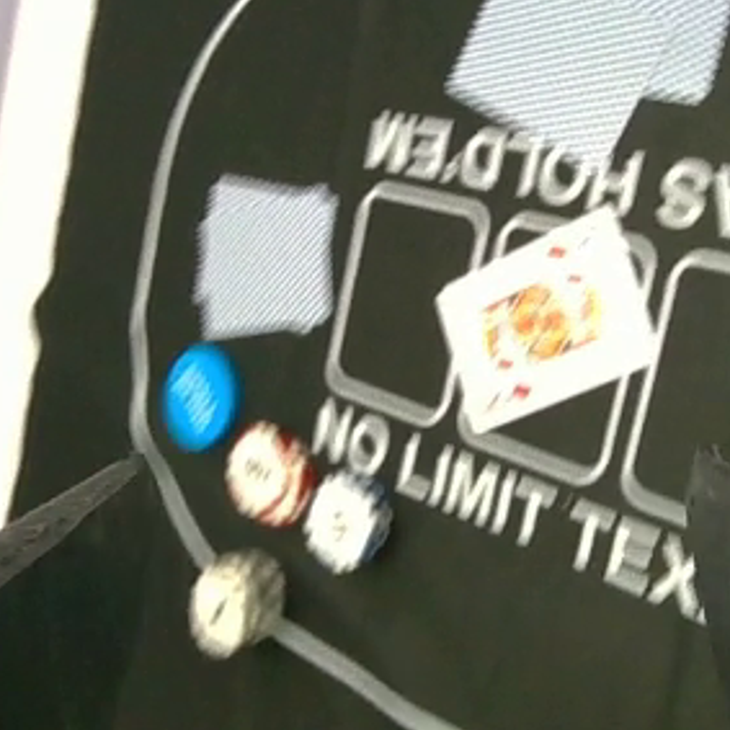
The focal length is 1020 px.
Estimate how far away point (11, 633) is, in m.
0.10
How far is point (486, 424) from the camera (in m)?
0.42
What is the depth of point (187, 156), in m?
0.54
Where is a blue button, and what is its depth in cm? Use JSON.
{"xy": [202, 390], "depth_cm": 52.0}
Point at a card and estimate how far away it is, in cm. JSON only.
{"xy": [545, 326], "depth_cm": 40.4}
